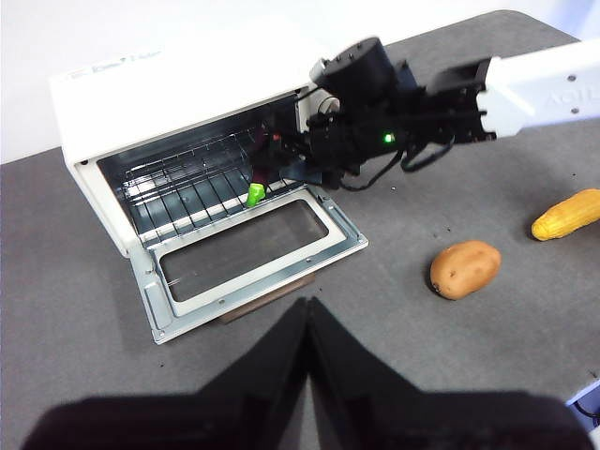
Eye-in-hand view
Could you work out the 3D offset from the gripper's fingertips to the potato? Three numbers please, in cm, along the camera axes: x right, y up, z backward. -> (18.9, -2.2, -39.7)
